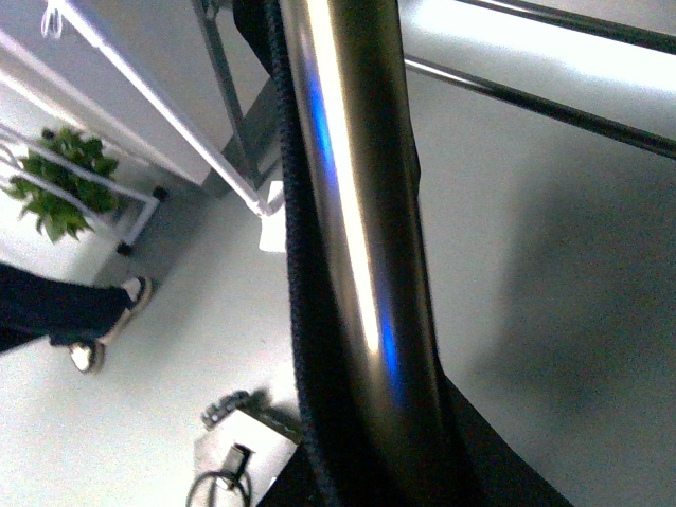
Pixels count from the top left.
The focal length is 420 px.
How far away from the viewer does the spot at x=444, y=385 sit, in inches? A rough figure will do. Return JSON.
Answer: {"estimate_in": 3}
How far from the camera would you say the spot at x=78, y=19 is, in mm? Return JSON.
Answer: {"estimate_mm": 726}
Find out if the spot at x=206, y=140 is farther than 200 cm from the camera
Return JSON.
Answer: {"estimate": false}
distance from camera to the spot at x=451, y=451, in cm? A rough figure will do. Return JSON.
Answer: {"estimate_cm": 7}
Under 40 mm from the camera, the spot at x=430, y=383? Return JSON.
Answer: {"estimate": false}
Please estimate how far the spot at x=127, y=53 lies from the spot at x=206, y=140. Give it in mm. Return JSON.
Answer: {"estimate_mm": 274}
